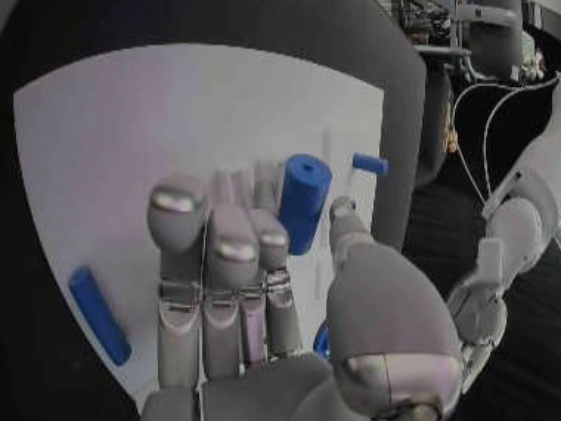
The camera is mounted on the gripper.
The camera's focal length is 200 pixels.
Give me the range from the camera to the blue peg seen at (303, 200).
13.5 cm.
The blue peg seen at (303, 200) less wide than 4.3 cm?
Yes.
